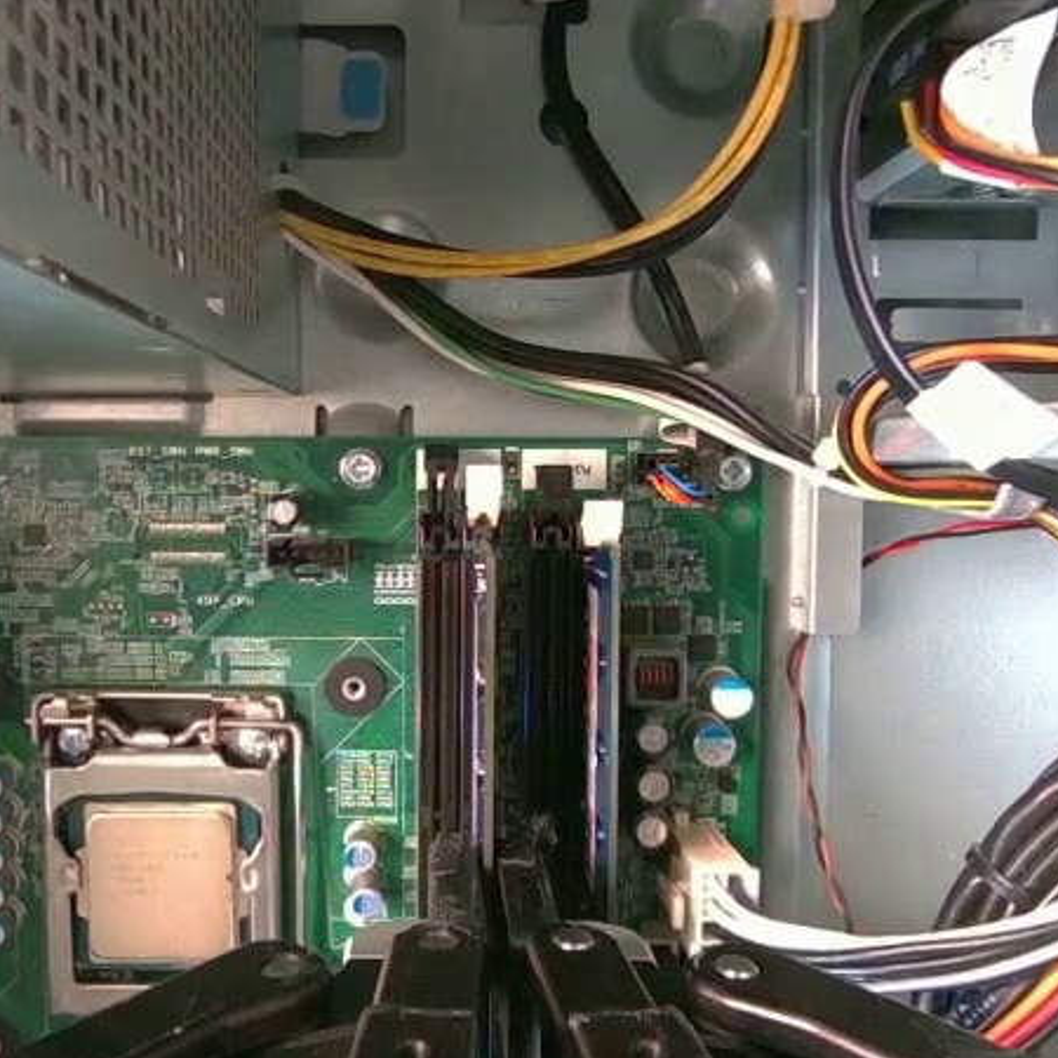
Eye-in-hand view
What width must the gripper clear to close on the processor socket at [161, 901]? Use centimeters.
~3.1cm
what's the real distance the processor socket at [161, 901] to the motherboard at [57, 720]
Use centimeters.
~4.1cm
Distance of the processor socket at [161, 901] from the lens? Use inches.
~7.2in
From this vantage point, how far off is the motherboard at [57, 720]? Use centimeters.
~18.3cm
